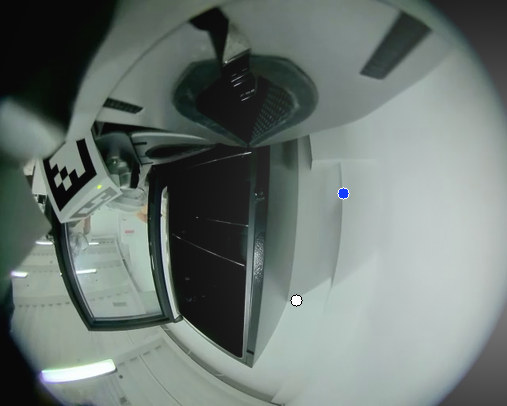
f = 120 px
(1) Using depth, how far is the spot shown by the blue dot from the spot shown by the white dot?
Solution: 20.7 inches.
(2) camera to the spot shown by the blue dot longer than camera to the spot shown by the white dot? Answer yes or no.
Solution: No.
